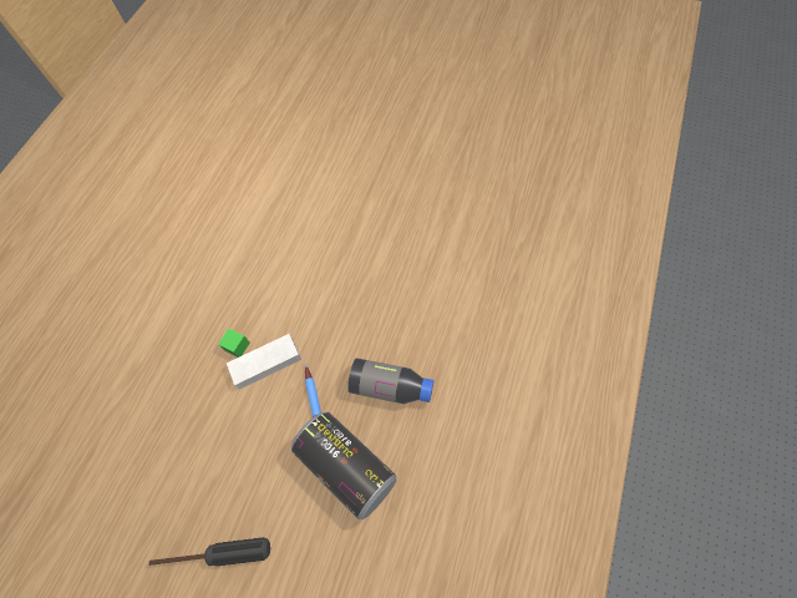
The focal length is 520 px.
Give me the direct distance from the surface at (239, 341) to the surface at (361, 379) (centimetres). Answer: Approx. 18.6 cm.
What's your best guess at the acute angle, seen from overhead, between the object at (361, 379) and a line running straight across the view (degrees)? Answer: Approx. 13 deg.
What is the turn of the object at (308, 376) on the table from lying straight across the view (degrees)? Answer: Approx. 74 deg.
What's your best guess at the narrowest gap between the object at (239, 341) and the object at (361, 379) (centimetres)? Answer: Approx. 16.4 cm.
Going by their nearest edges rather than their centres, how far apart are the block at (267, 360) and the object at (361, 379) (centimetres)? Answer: Approx. 8.2 cm.
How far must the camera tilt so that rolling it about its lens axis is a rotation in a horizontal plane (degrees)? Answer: Approx. 26 deg.
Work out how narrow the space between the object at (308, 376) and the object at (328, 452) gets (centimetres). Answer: Approx. 0.5 cm.
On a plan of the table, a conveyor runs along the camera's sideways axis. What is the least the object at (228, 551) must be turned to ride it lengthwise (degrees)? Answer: Approx. 6 deg.
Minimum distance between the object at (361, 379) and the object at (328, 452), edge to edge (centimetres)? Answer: Approx. 3.7 cm.
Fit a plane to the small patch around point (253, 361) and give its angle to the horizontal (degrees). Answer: Approx. 0 deg.
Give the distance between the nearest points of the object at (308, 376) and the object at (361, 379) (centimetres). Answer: Approx. 4.4 cm.
